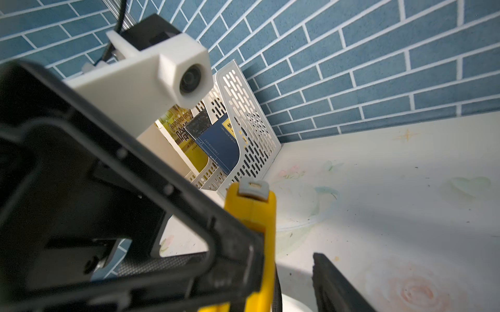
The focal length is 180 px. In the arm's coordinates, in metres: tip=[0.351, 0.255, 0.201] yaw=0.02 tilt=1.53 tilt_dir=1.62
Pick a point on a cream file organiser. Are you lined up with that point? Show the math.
Cream file organiser: at (251, 130)
Going straight down, the gripper lands: below the picture
Error right in the picture ≈ -0.044 m
Error up in the picture ≈ 0.394 m
Picture right, in the arm's axes = (cos(yaw), sin(yaw)) = (cos(0.02), sin(0.02)) = (1.000, 0.020)
Picture up, in the arm's axes = (-sin(yaw), cos(yaw)) = (-0.020, 1.000)
Move = error right × picture right + error up × picture up = -0.044 × (1.000, 0.020) + 0.394 × (-0.020, 1.000) = (-0.052, 0.393) m
Goal = tip + move = (0.351, 0.255) + (-0.052, 0.393) = (0.299, 0.648) m
Length of the move = √((-0.052)² + 0.393²) = 0.396 m
Lined up (within 0.02 m)? 0.396 ≥ 0.02, so no
